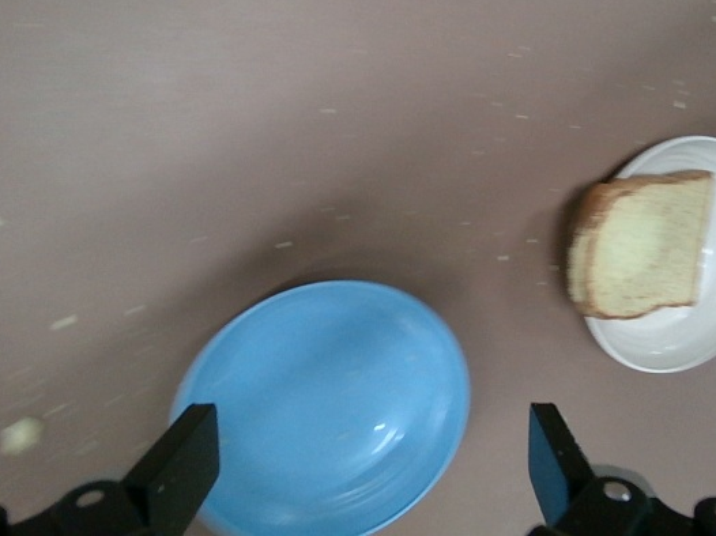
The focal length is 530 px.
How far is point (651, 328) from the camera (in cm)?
45.0
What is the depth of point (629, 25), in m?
0.41
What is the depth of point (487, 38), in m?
0.37
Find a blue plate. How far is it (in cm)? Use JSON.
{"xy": [336, 380], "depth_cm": 37.4}
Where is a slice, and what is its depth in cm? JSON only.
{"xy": [641, 223], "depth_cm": 39.0}
